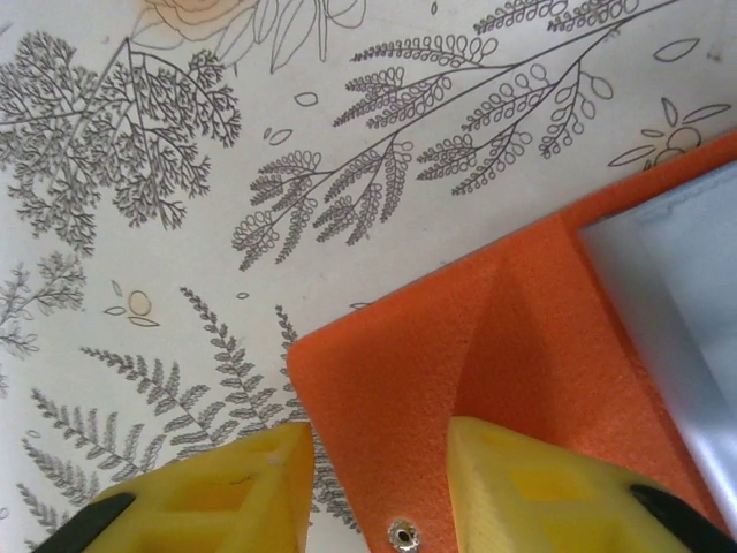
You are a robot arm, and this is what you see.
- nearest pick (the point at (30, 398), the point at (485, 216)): point at (485, 216)
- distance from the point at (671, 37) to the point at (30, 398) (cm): 19.3
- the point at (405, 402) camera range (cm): 10.1
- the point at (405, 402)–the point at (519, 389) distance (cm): 2.5
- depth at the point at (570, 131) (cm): 8.4
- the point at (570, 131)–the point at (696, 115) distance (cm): 2.0
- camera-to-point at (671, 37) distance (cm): 7.7
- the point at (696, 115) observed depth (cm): 7.8
